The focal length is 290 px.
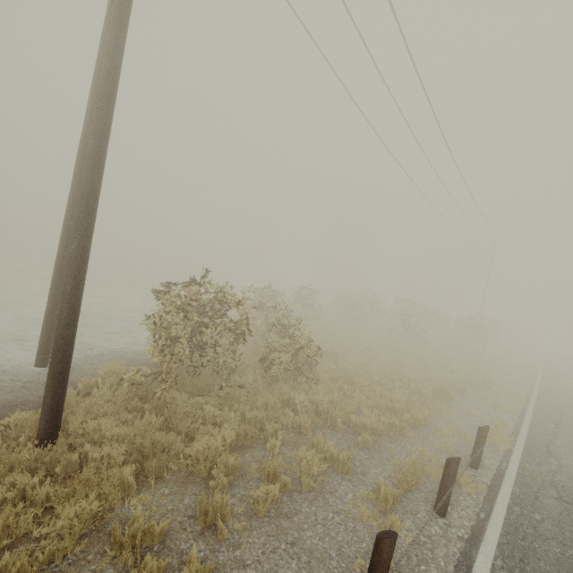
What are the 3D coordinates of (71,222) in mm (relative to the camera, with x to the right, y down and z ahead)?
(-4744, -1410, 6312)

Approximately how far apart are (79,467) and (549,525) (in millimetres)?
7926

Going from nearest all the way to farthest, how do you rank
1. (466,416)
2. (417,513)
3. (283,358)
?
(417,513) < (283,358) < (466,416)

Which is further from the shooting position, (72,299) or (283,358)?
(283,358)

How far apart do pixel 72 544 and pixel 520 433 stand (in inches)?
448

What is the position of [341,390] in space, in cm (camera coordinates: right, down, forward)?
(191, 362, 993)

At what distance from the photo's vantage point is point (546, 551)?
4383 mm

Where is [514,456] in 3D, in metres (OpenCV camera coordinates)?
(5.84, 4.35, 7.34)

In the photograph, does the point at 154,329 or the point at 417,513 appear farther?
the point at 154,329

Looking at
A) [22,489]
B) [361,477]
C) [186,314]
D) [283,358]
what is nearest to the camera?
[22,489]

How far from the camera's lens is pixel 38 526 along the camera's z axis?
3.43 meters

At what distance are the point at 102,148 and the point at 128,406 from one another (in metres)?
5.02

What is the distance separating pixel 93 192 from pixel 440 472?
841 centimetres

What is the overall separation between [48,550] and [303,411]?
541 centimetres

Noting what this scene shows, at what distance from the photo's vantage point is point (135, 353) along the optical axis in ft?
31.7

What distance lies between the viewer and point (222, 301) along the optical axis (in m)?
7.11

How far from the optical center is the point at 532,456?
24.7ft

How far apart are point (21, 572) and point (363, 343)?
1624 centimetres

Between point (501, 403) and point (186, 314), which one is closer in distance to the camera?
point (186, 314)

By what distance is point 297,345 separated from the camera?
29.3 feet
